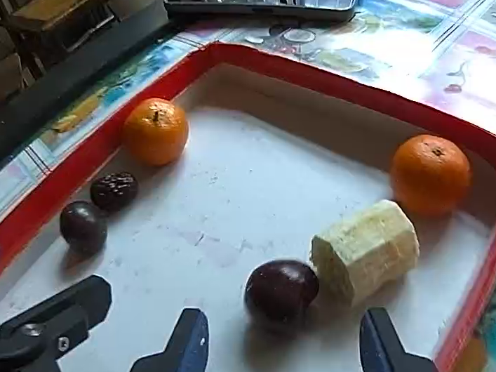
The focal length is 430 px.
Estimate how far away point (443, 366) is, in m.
0.131
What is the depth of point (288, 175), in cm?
21.9
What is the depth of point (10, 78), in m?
0.929
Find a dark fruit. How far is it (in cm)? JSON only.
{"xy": [280, 290], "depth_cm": 15.9}
